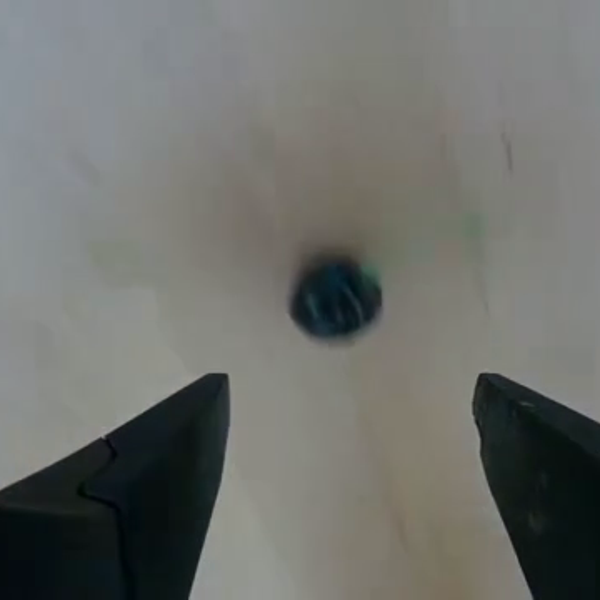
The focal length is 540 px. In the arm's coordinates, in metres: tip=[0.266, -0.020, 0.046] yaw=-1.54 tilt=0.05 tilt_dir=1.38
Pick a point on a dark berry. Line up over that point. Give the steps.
Dark berry: at (335, 300)
Spot straight below the gripper: (349, 308)
Error right in the picture ~ -0.004 m
Error up in the picture ~ 0.002 m
Picture right, in the arm's axes = (cos(yaw), sin(yaw)) = (cos(-1.54), sin(-1.54)) = (0.031, -1.000)
Picture up, in the arm's axes = (-sin(yaw), cos(yaw)) = (1.000, 0.031)
Move = error right * picture right + error up * picture up = -0.004 * (0.031, -1.000) + 0.002 * (1.000, 0.031) = (0.002, 0.004) m
New position = tip + move = (0.266, -0.020) + (0.002, 0.004) = (0.268, -0.016) m
Distance to move = sqrt(0.002**2 + 0.004**2) = 0.004 m
Lined up already (within 0.02 m)? 0.004 < 0.02, so yes
